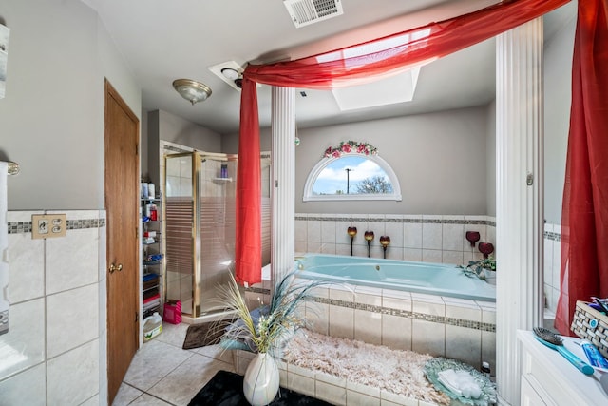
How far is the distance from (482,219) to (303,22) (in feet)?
8.72

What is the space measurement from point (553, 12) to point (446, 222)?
1.88 metres

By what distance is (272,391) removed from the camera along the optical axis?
4.09 ft

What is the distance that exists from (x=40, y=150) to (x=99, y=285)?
753mm

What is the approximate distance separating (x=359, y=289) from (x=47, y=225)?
1856mm

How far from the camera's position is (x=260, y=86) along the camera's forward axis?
2031 millimetres

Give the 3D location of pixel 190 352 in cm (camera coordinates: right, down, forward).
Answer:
(-103, 135, 192)

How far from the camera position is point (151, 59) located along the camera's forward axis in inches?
65.2

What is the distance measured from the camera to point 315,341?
61.3 inches

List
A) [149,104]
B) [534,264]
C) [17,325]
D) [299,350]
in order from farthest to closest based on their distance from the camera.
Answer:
[149,104], [299,350], [534,264], [17,325]

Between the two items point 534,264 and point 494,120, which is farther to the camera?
point 494,120

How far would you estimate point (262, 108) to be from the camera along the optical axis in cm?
254

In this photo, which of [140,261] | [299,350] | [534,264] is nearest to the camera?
[534,264]

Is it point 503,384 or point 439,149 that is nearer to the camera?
point 503,384

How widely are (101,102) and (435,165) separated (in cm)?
314

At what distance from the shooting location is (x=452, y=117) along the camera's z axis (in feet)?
8.30

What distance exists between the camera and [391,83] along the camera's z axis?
7.11 feet

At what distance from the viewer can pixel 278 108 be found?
171 centimetres

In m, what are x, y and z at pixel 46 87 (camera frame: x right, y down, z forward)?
(-1.25, -0.56, 1.02)

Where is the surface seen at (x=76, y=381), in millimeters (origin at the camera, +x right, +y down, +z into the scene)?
(-1182, 928, 1099)

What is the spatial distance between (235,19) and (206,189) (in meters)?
1.75

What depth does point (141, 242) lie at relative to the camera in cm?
198

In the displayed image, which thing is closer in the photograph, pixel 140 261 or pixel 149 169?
pixel 140 261
